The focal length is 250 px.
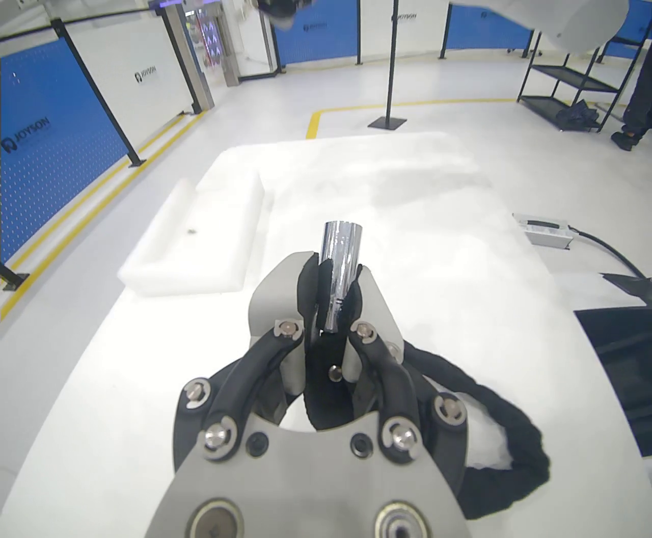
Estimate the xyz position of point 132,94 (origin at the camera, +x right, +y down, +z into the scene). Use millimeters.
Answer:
(-1773, -1768, 2255)

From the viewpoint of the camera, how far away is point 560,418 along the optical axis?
0.639 feet

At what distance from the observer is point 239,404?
0.066m

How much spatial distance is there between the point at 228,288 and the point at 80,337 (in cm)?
123.6

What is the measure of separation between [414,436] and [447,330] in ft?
0.793

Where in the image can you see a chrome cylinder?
(338, 270)

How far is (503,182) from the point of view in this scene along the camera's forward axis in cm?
149.8

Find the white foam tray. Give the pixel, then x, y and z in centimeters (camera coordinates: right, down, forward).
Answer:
(202, 245), at (-17.2, -4.3, 38.3)

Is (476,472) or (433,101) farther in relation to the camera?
(433,101)

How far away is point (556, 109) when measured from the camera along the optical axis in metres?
2.018

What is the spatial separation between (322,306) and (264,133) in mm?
2788

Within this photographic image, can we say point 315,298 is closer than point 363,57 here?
Yes

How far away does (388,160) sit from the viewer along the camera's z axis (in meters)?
0.523

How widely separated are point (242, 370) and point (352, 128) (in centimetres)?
265.0

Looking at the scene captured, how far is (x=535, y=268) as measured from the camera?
0.301 metres

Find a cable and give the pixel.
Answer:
(605, 245)

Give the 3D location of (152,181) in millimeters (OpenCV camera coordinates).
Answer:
(-1389, -799, 2061)

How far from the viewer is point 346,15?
12.008 feet

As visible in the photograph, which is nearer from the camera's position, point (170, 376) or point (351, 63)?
point (170, 376)

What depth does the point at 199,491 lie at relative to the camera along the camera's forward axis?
0.163 feet
